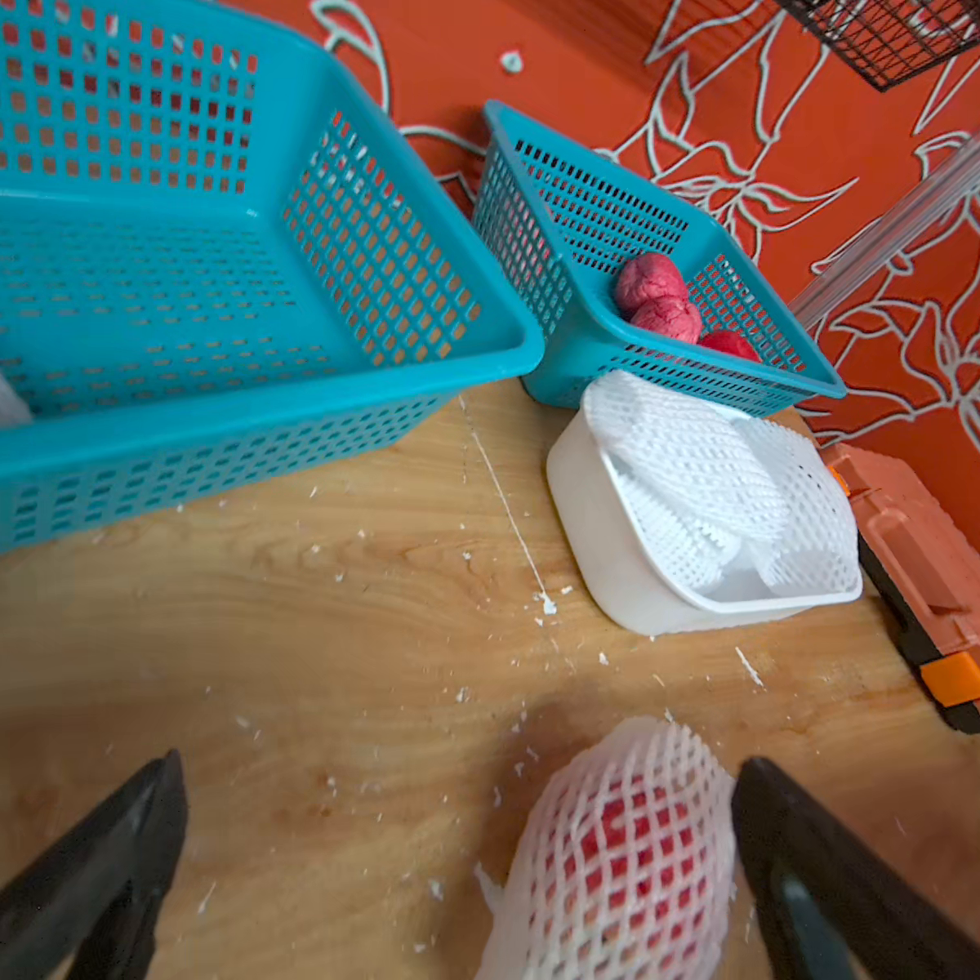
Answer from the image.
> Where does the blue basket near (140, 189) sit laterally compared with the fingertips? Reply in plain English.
It comes to 0.193 meters to the left.
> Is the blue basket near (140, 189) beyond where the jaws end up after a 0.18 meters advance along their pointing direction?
Yes
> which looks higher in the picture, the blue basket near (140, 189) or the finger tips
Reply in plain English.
In the picture, the blue basket near (140, 189) appears higher than the finger tips.
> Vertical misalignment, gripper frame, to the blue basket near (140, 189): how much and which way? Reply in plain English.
Estimate: 0.082 meters up.
